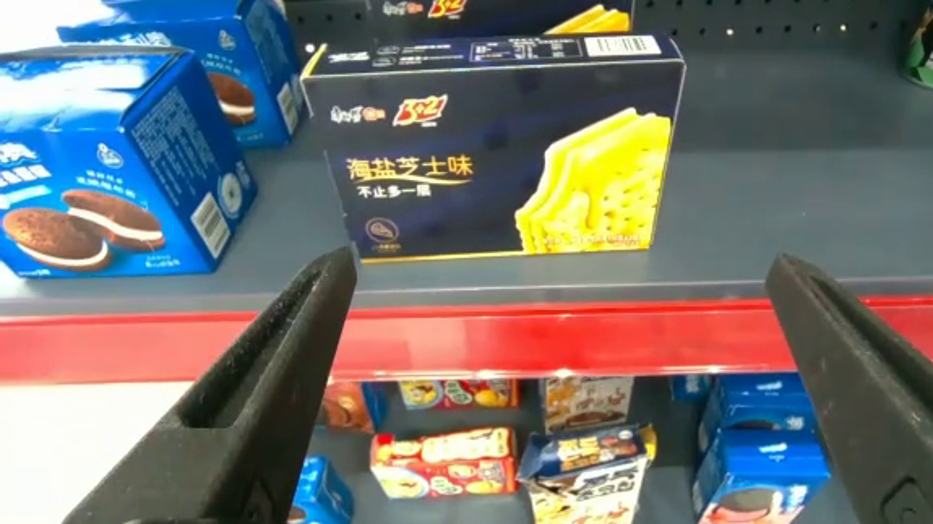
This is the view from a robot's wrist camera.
The estimated width of the dark blue cracker box is 11 cm.
Relative to the camera, the dark blue cracker box sits at a depth of 25 cm.
